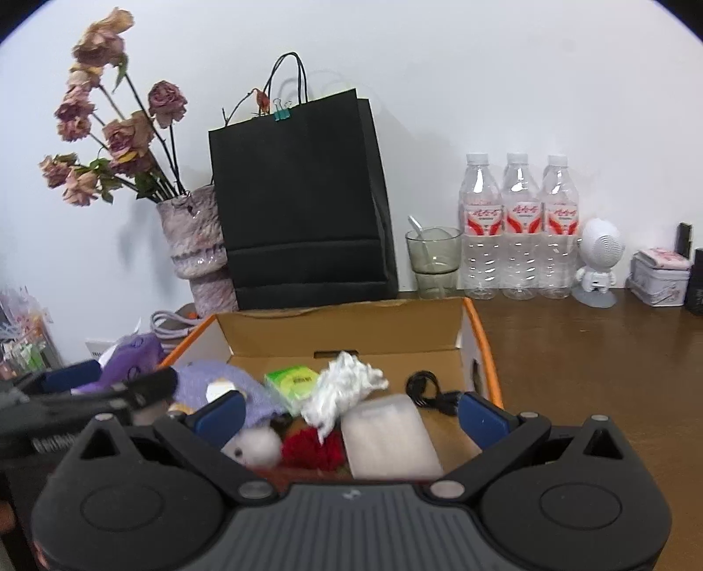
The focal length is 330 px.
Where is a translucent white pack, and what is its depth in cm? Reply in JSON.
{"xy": [389, 434], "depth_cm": 24.1}
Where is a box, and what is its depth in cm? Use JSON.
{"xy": [343, 330], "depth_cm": 40.2}
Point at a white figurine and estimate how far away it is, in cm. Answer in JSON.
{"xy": [597, 259], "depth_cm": 39.5}
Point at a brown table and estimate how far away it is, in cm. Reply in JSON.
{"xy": [592, 351], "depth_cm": 33.2}
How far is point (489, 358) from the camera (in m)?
0.25
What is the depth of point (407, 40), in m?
0.37
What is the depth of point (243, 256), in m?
0.50
